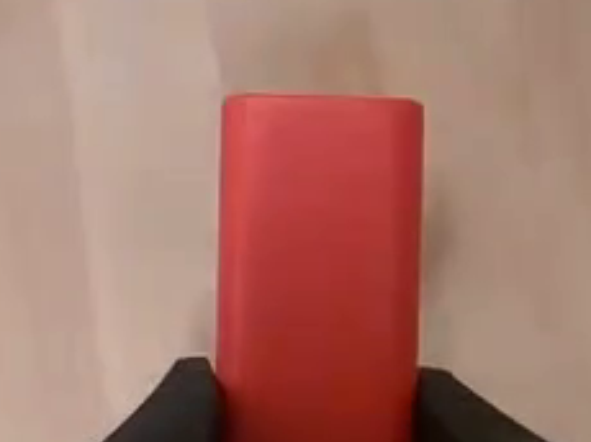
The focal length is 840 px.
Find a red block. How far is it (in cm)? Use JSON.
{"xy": [325, 152], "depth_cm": 9.3}
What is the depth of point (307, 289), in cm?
9.3
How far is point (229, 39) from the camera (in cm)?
24.5
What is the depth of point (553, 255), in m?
0.224
